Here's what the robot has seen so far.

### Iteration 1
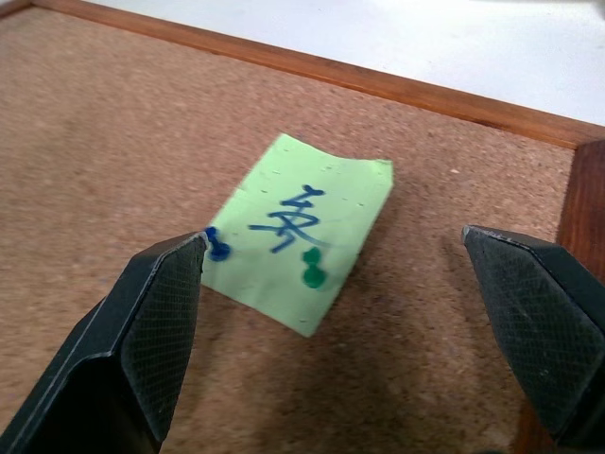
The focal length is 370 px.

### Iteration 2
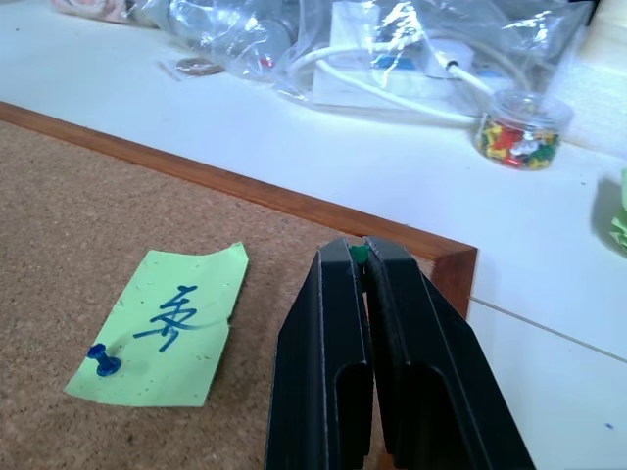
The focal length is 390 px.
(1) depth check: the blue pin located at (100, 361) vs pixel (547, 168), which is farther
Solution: pixel (547, 168)
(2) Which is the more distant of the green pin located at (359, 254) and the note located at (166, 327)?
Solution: note
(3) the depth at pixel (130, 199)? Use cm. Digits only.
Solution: 20.8
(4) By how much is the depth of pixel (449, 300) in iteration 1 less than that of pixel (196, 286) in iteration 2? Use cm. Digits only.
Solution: 5.5
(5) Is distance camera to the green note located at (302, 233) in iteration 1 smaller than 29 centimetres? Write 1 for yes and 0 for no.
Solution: 1
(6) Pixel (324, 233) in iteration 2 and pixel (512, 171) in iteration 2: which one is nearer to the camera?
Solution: pixel (324, 233) in iteration 2
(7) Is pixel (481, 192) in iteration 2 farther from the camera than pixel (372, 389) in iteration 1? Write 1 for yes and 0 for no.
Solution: 1
